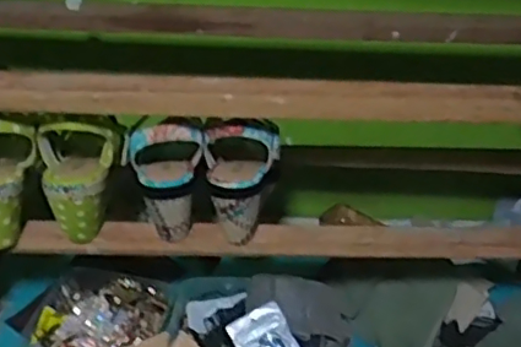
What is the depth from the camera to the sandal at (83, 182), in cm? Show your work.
Opposite edges: (77, 122), (78, 243)
Actual size across the line of sight: about 13.0 cm
Size in pixels = sqrt((78 - 77)^2 + (243 - 122)^2) = 121 px
Focal length: about 690 px
Depth = focal length * actual size / size in pixels = 690 * 13.0 / 121 = 74.1 cm
